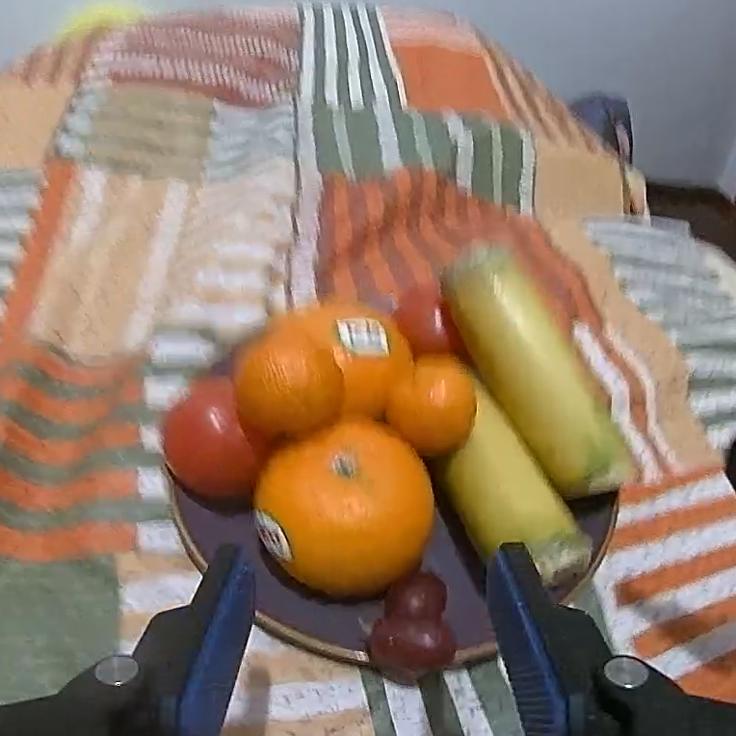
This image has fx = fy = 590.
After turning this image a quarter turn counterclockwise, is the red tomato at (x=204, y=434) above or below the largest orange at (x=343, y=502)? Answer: below
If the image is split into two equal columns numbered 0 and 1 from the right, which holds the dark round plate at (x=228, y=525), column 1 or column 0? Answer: column 1
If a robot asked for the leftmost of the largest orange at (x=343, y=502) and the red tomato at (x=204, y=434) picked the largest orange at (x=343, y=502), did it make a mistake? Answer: yes
